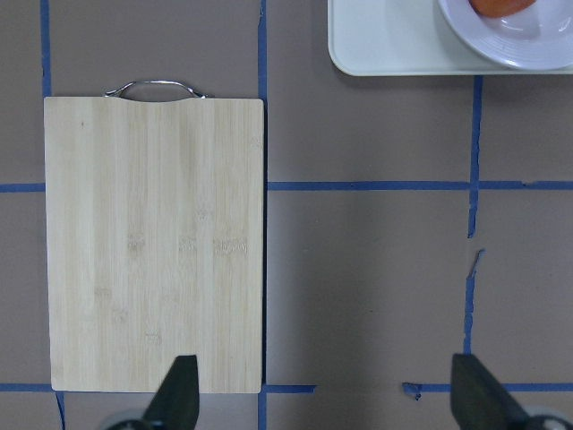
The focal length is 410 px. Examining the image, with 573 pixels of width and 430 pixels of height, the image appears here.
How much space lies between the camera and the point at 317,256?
18.58 inches

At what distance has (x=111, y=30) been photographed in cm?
45.1

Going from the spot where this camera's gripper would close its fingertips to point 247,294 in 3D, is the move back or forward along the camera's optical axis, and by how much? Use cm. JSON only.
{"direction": "forward", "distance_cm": 29.9}

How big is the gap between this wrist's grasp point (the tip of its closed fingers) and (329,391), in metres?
0.358

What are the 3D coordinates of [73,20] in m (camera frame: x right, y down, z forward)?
(-0.236, -0.212, 0.450)

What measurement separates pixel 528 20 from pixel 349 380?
45.2cm

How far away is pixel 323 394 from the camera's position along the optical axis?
1.592 ft

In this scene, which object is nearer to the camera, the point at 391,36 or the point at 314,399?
the point at 391,36

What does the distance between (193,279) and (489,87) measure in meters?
0.390

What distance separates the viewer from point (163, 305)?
457 millimetres

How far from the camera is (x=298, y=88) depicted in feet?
1.501

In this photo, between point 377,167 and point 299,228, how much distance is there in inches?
4.36

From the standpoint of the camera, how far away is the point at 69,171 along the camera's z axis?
1.462ft

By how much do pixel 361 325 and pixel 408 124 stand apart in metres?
0.235

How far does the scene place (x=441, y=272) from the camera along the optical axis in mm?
472

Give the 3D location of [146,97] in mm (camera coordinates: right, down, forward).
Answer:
(-158, -128, 454)

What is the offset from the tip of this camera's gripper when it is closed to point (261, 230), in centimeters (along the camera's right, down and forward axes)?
(-4.3, -4.0, 29.7)

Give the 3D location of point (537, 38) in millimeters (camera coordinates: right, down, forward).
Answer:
(272, -194, 454)

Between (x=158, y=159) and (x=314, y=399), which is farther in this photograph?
(x=314, y=399)

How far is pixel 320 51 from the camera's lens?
1.491 feet

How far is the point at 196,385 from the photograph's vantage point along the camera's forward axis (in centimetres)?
14.4

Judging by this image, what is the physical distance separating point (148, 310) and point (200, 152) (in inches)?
7.21

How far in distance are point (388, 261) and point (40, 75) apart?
43.7 cm

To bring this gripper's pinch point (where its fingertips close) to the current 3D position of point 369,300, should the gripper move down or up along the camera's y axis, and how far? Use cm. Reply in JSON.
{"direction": "down", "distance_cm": 4.1}
